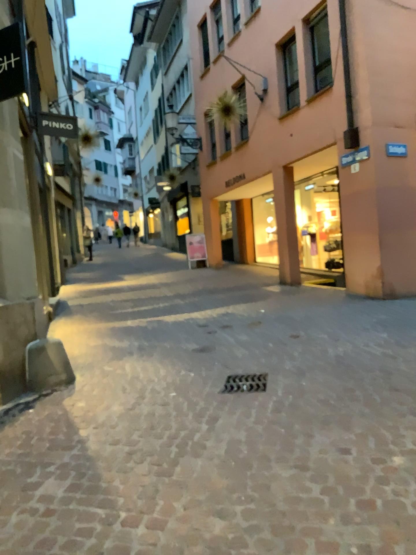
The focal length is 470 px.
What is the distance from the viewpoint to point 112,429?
123 inches

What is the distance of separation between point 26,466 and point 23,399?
3.72ft

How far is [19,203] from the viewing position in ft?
14.2

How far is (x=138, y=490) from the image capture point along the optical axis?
2381mm

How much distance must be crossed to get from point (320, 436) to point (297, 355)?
1.83m

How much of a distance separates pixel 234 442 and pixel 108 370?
1.96 m

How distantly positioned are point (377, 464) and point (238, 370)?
1.96 metres

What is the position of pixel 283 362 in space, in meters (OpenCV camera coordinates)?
(0.73, 0.86, 4.43)

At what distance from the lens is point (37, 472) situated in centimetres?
263

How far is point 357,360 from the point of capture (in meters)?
4.23

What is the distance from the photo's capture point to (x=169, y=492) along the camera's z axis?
2342 mm

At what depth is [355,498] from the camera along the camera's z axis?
6.98 ft

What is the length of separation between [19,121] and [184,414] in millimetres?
3054

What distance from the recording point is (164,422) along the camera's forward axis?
10.4 feet

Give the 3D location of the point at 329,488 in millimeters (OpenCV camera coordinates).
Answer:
(587, 1038, 2232)

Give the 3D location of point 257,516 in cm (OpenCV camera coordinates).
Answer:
(23, 109, 207)

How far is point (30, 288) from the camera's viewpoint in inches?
172
